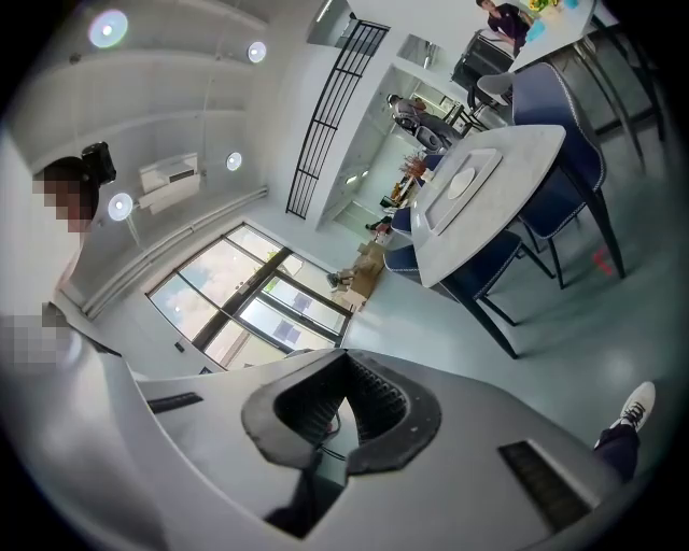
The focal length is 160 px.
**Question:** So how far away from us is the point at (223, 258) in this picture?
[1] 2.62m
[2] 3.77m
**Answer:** 2

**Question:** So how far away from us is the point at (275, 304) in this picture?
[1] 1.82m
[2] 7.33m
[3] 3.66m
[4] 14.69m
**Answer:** 3

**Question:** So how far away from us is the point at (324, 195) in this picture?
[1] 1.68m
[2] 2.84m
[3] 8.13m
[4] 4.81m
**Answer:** 4

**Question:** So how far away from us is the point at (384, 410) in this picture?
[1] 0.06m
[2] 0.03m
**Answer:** 1

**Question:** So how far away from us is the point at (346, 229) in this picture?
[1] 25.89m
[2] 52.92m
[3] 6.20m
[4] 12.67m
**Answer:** 3

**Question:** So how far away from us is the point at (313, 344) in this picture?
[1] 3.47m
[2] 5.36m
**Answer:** 1

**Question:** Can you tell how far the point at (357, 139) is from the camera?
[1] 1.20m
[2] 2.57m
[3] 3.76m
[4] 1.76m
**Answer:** 3

